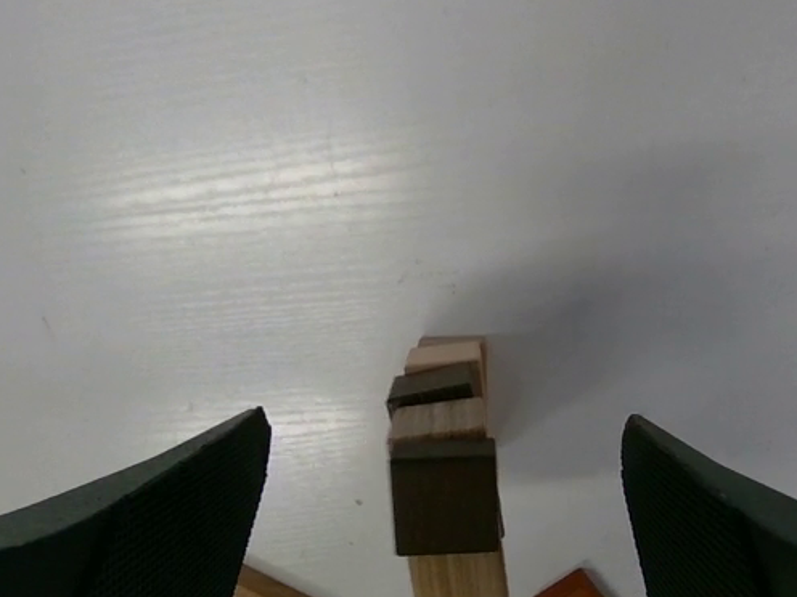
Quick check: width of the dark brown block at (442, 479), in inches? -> Approx. 1.1 inches.
